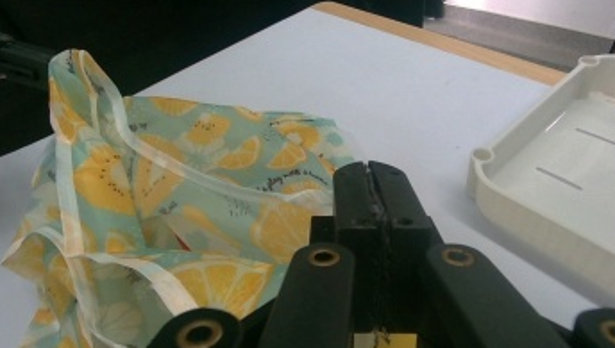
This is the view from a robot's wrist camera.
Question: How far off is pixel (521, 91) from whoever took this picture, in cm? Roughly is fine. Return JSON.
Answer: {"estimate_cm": 37}

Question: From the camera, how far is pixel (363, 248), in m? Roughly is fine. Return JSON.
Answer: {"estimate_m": 0.08}

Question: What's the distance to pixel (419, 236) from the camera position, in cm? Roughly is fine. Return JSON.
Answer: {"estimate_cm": 8}

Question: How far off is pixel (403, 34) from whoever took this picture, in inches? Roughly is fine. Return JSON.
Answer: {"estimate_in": 20}

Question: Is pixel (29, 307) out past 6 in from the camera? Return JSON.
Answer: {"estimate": true}

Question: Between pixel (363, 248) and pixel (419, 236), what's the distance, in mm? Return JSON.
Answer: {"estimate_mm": 12}

